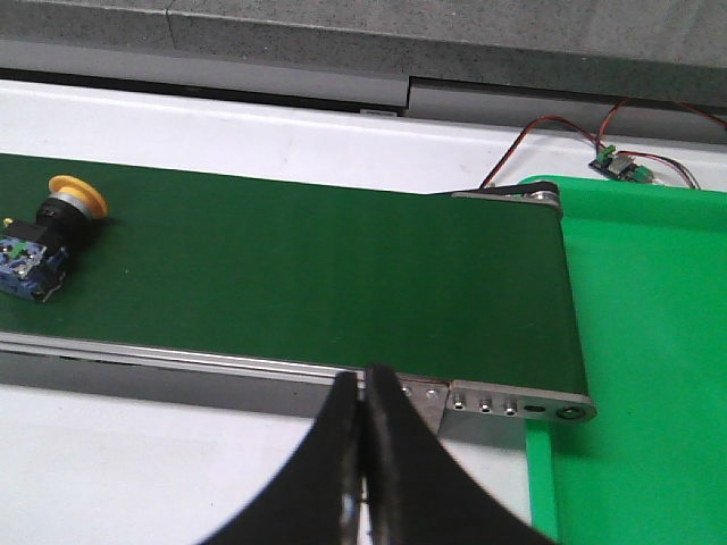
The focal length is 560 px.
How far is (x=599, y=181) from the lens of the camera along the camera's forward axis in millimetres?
472

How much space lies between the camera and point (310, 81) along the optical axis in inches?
22.03

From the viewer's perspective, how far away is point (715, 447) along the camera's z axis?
13.97 inches

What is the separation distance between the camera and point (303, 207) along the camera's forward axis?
39.0 cm

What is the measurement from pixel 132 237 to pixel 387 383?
307mm

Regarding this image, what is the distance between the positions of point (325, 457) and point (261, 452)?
290 mm

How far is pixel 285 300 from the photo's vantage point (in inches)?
13.39

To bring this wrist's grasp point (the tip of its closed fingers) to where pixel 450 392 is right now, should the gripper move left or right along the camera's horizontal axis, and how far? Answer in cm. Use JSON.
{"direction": "right", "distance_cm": 4.7}

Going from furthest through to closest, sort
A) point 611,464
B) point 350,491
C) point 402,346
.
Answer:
point 611,464 → point 402,346 → point 350,491

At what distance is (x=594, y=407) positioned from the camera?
30.4 cm

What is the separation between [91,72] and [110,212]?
0.274 meters

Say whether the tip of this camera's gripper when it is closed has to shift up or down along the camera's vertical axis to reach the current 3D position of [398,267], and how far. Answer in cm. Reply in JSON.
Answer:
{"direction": "up", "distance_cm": 2.7}

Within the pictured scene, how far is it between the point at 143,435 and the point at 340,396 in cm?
29.9

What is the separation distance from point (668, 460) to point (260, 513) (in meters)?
0.361

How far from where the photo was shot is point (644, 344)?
40.3cm

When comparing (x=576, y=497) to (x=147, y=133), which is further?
(x=147, y=133)

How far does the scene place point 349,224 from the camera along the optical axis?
0.382 meters

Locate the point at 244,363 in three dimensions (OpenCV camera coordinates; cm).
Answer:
(-6.5, 5.9, 31.6)

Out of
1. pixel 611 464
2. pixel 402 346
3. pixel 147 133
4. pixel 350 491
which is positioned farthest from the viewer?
pixel 147 133

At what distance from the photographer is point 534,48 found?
0.487 meters

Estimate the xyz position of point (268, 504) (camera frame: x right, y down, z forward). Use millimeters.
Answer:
(-11, 30, 68)

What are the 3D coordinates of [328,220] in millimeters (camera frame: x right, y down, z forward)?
(-21, -26, 383)

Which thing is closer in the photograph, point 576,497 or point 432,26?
point 576,497

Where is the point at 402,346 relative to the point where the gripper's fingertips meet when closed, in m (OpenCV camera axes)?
(0.022, 0.019, 0.206)

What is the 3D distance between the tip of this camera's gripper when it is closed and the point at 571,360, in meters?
0.235

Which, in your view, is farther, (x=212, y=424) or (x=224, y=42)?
(x=224, y=42)

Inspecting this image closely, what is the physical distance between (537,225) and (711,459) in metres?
0.180
